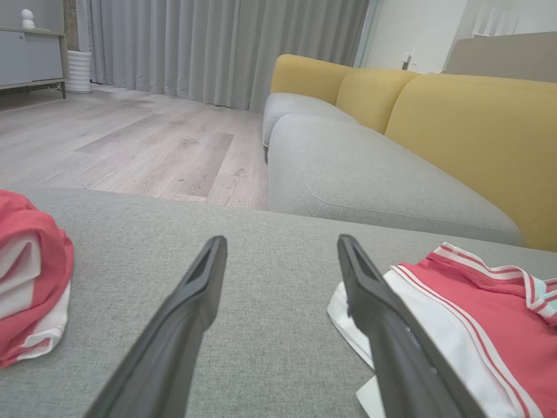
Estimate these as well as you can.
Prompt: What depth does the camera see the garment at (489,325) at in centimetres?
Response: 22.7

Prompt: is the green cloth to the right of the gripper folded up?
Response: the cloth on the right is mostly red and white, not green.

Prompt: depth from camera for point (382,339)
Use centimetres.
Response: 7.0

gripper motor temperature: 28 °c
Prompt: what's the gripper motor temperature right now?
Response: 28 °c

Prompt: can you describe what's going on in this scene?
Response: a two-fingered gripper is held over a grey fabric surface with a piece of red and white cloth on either side. behind it there's a sofa, a pale wood floor, a long curtain and a low cabinet in the far left corner.

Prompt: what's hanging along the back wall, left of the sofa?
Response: a long grey curtain

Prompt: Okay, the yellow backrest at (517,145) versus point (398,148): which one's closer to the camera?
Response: yellow backrest at (517,145)

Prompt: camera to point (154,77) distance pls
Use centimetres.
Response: 329.8

